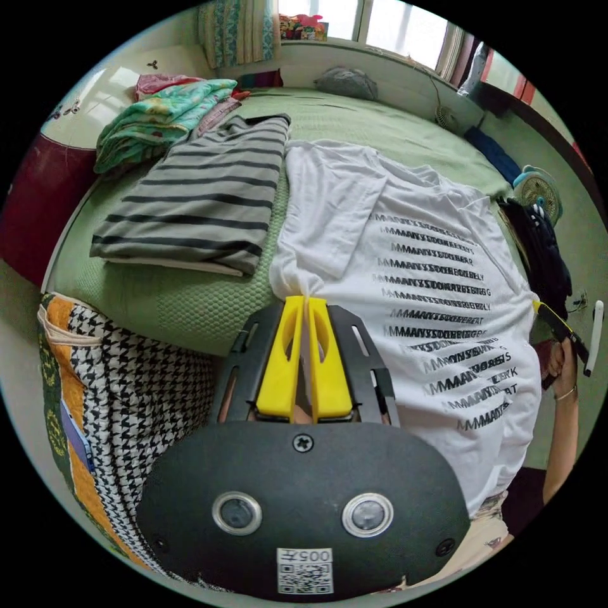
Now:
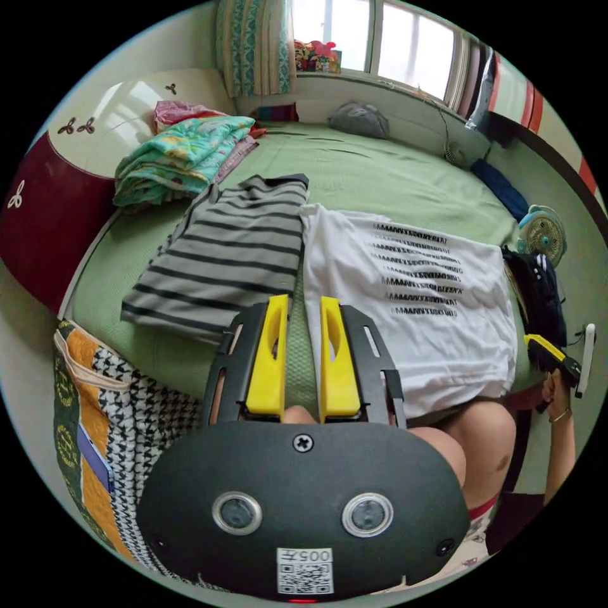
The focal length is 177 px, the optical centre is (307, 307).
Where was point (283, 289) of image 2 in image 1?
[261, 199]
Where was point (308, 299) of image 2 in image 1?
[290, 209]
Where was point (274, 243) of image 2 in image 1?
[253, 161]
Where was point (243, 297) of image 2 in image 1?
[216, 210]
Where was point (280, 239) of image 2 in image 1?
[259, 157]
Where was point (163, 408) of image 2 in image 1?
[139, 367]
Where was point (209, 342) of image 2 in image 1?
[178, 264]
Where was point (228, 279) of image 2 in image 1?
[201, 194]
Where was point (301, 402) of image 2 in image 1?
hidden
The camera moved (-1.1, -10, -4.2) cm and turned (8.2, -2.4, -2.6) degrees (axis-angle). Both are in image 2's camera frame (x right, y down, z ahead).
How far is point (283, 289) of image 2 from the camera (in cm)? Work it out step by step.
Match in image 1: (261, 199)
Lens distortion: too large to triangulate
Estimated depth: about 30.6 cm
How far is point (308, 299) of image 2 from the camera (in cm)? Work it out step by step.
Match in image 1: (290, 209)
Lens distortion: too large to triangulate
Estimated depth: about 31.4 cm
